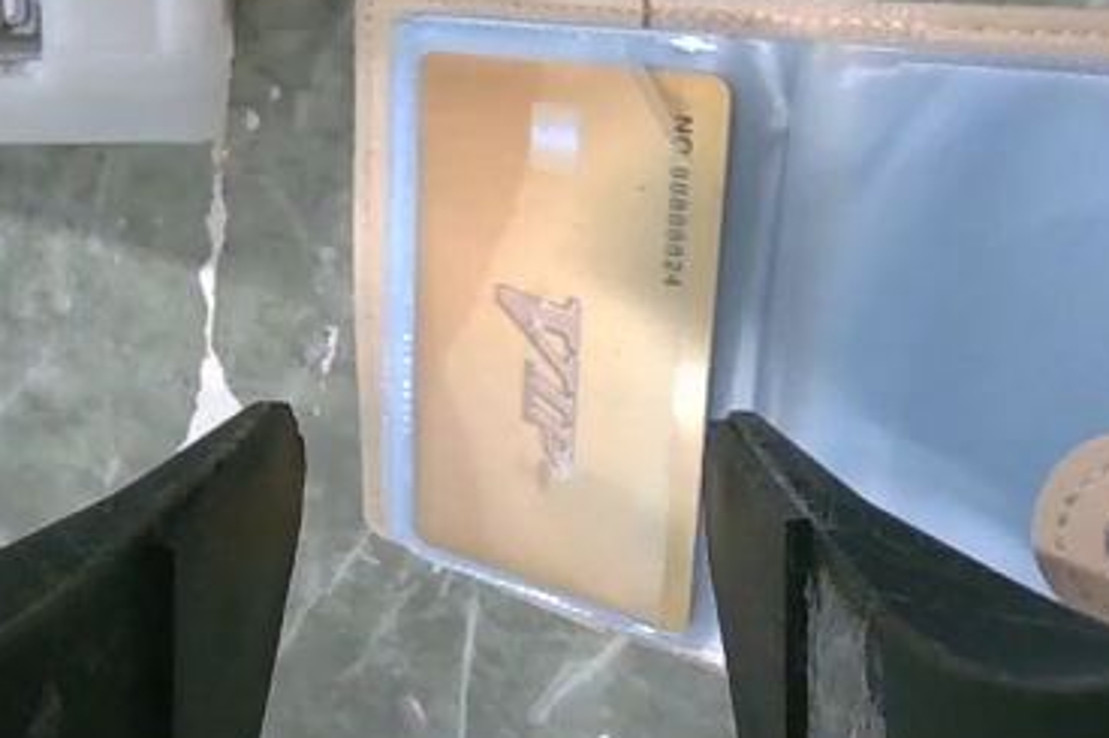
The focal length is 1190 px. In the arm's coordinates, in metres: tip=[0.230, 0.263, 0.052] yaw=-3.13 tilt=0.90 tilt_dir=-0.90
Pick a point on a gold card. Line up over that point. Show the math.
Gold card: at (574, 176)
Where the gripper would land: (676, 359)
Gap right in the image ≈ -0.019 m
Gap up in the image ≈ 0.026 m
Image right, in the arm's axes = (cos(yaw), sin(yaw)) = (cos(-3.13), sin(-3.13)) = (-1.000, -0.012)
Image up, in the arm's axes = (-sin(yaw), cos(yaw)) = (0.012, -1.000)
Move = gap right * image right + gap up * image up = -0.019 * (-1.000, -0.012) + 0.026 * (0.012, -1.000) = (0.019, -0.026) m
Target = tip + move = (0.230, 0.263) + (0.019, -0.026) = (0.249, 0.237) m
Length of the move = sqrt(0.019^2 + (-0.026)^2) = 0.032 m
Lined up already (within 0.02 m)? 0.032 >= 0.02, so no
